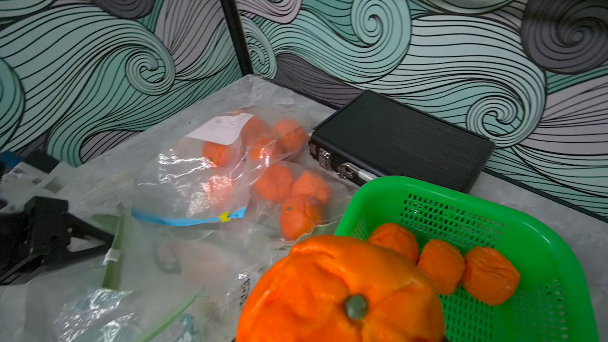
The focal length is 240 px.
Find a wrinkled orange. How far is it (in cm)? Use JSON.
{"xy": [338, 332], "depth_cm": 6.5}
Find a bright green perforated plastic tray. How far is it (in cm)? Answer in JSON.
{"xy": [544, 321], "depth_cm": 26.7}
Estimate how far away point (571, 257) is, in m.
0.271
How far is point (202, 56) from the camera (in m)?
0.701
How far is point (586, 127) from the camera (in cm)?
37.9
